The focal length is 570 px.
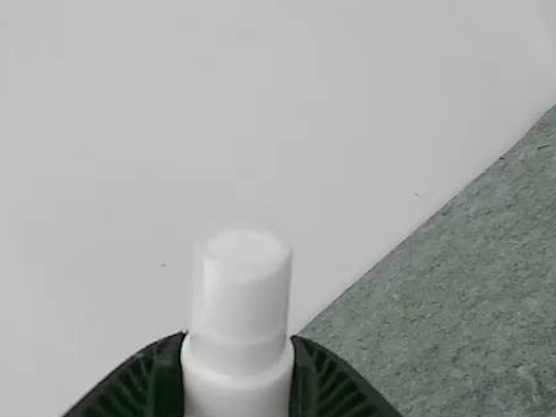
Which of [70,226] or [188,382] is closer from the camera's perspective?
[188,382]

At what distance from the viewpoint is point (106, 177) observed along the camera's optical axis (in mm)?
399

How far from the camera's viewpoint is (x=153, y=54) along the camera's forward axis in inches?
15.00

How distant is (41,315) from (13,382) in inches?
2.38

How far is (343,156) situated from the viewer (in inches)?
17.91

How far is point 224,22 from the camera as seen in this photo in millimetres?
390

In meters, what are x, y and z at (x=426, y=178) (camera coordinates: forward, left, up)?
(0.480, -0.122, 0.024)

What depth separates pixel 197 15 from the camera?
0.38m

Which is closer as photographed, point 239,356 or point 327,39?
point 239,356

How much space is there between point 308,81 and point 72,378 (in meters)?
0.29

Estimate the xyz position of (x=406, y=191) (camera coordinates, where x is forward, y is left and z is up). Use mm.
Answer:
(477, -105, 14)

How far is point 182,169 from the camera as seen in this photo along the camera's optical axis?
414mm

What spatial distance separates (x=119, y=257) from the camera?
423 mm

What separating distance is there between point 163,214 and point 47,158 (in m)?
0.09

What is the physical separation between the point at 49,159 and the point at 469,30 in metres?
0.33

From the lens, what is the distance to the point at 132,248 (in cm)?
42.4

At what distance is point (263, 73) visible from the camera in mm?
409

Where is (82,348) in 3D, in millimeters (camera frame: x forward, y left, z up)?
(433, 152, -108)

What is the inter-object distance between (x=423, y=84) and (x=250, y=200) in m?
0.16

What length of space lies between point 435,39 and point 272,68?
0.13m
